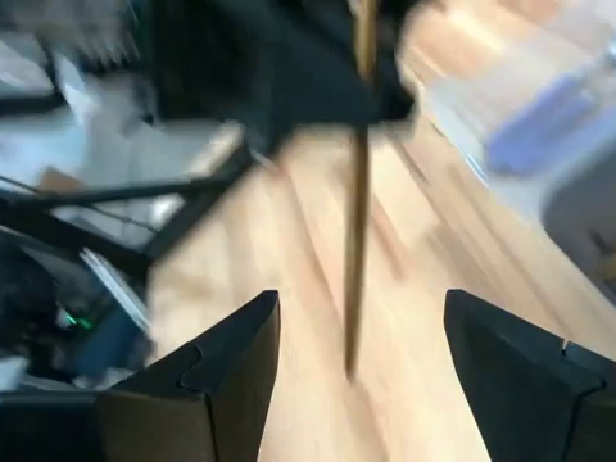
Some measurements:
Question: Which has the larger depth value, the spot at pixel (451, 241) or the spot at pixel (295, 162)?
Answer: The spot at pixel (295, 162).

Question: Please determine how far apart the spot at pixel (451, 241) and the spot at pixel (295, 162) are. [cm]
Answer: Approximately 29.0 centimeters.

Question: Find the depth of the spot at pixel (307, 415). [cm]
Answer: Approximately 38.6 centimeters.

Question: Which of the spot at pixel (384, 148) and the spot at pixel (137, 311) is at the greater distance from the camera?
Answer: The spot at pixel (137, 311).

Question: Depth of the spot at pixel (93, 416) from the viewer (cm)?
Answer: Approximately 3.5 centimeters.

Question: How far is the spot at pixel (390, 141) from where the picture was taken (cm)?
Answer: Approximately 47.3 centimeters.

